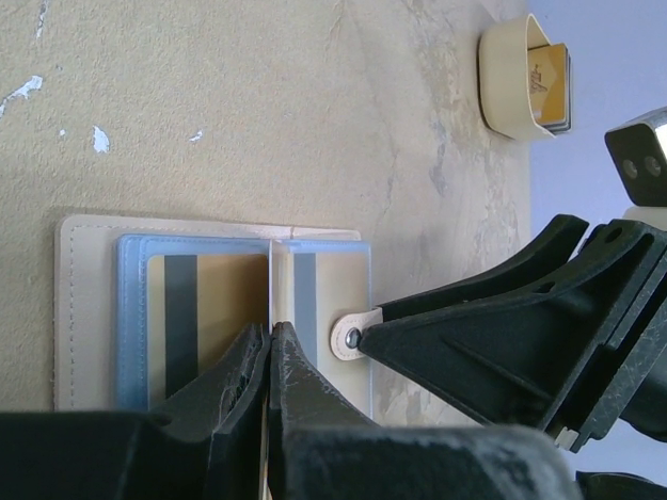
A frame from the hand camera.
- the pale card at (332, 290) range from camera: 21.3 centimetres
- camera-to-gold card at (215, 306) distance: 15.5 centimetres
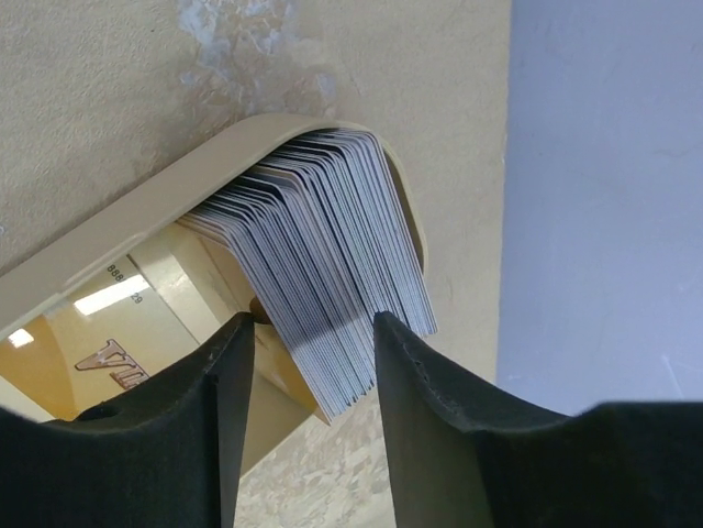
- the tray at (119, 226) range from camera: 13.1 centimetres
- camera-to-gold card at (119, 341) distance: 16.9 centimetres
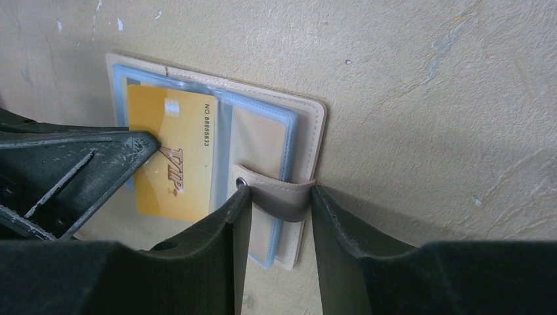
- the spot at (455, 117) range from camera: 11.0 centimetres
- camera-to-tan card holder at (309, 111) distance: 13.7 centimetres
